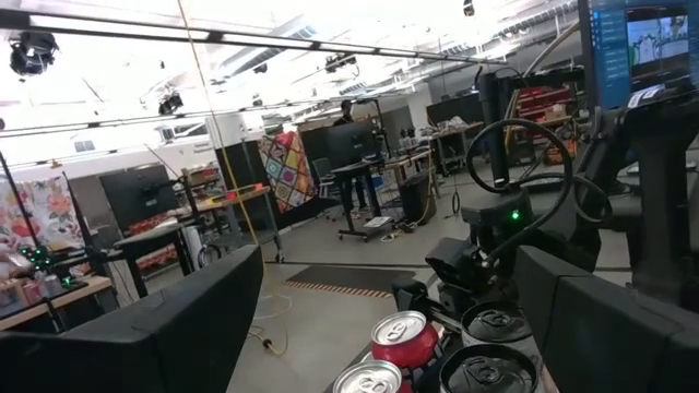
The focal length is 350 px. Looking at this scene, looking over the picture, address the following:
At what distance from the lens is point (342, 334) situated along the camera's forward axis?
8.147ft

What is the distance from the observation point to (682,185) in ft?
1.477

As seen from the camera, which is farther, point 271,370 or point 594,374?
point 271,370

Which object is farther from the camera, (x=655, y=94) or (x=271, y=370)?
(x=271, y=370)

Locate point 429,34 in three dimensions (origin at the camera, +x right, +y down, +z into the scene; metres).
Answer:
(1.105, -2.371, 5.040)

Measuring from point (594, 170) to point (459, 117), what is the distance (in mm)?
5283

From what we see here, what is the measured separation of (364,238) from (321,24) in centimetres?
255.0

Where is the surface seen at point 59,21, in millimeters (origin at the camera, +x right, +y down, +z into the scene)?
(-1803, -1099, 2154)

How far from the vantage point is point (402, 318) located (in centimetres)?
35.7

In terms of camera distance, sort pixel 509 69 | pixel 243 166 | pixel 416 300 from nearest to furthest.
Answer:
pixel 416 300 → pixel 509 69 → pixel 243 166

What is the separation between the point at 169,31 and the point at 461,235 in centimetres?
321.9

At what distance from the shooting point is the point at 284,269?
413.0 cm

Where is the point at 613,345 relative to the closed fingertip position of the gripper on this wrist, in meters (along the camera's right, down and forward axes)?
(0.040, 0.009, -0.042)

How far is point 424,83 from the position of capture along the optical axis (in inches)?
213.43

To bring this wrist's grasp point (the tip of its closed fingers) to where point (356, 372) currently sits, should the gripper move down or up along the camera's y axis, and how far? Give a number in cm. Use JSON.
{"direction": "down", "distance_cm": 12.3}

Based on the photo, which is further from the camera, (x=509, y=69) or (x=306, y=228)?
(x=306, y=228)

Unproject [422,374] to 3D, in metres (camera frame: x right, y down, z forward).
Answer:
(0.060, 0.151, 0.303)

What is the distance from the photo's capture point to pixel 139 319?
0.201ft

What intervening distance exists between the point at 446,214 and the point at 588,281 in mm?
4674

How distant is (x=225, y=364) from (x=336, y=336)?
255.7cm

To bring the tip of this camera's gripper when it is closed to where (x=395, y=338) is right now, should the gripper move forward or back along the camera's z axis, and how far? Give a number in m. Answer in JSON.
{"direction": "forward", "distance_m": 0.217}

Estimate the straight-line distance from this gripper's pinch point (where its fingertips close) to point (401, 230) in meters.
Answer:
4.370

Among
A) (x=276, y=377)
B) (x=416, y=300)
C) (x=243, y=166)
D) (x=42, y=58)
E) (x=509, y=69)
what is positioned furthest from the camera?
(x=243, y=166)

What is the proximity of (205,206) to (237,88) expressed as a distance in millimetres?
2317

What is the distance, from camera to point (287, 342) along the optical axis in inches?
100.92

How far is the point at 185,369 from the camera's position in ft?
0.217

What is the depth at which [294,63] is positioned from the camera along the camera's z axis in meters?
5.260
